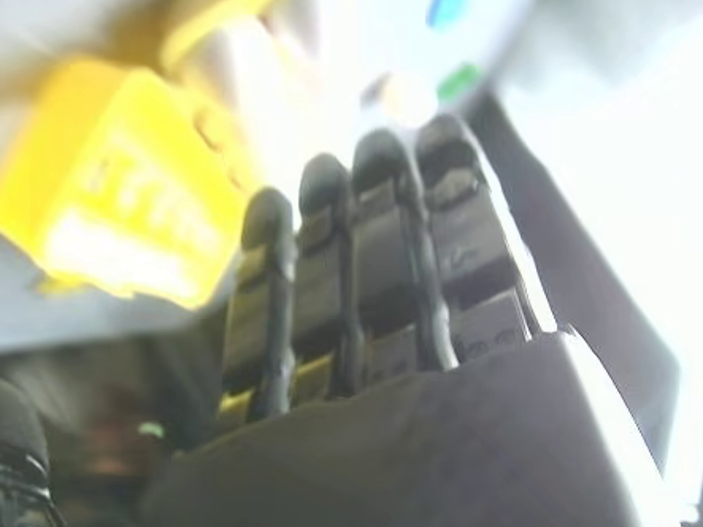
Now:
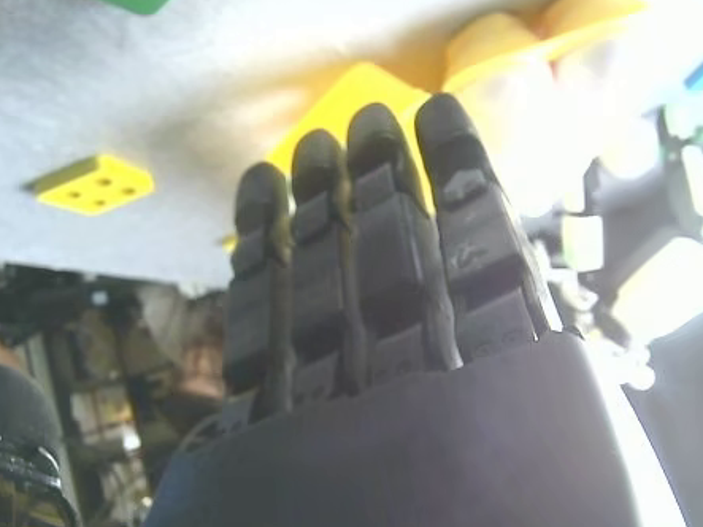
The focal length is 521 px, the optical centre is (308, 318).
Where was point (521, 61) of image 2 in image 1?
[227, 21]
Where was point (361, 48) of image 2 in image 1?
[61, 41]
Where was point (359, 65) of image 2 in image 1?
[77, 62]
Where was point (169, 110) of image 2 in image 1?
out of view
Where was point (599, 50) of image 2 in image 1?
out of view
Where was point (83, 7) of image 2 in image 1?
out of view
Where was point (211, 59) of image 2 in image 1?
out of view
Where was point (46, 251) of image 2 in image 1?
out of view
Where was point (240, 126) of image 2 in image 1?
out of view
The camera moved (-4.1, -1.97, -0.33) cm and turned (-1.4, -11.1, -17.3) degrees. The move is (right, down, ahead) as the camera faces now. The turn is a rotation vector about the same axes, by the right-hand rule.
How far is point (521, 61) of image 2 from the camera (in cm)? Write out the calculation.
Match in image 1: (227, 21)
Lens distortion: small
With the camera's turn undone = (227, 21) rotated by (1.4, 11.1, 17.3) degrees = (422, 7)
Parallax in x = 422 − 521 = -99 px
Pixels from centre = 422 − 308 = 114 px
Depth = (focal length × move right − pixels from centre × move ahead) ÷ parallax = (521 × (-4.1) − 114 × (-0.33)) ÷ (-99) = (-2136.1 − (-37.62)) ÷ (-99) = -2098.48 ÷ (-99) = 21.2 cm
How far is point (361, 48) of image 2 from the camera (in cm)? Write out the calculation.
Match in image 1: (61, 41)
Lens distortion: small
With the camera's turn undone = (61, 41) rotated by (1.4, 11.1, 17.3) degrees = (261, -4)
Parallax in x = 261 − 361 = -100 px
Pixels from centre = 261 − 308 = -47 px
Depth = (focal length × move right − pixels from centre × move ahead) ÷ parallax = (521 × (-4.1) − (-47) × (-0.33)) ÷ (-100) = (-2136.1 − 15.51) ÷ (-100) = -2151.61 ÷ (-100) = 21.5 cm
